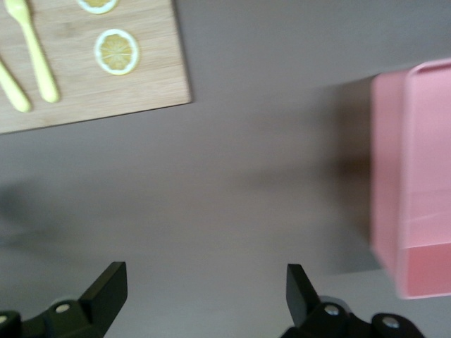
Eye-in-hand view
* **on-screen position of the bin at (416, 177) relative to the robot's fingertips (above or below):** above
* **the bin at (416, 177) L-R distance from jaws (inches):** right: 12.5
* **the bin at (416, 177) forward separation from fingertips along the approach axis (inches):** 10.7
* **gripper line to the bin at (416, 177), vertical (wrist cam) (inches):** up: 0.7
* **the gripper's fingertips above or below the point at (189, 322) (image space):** above
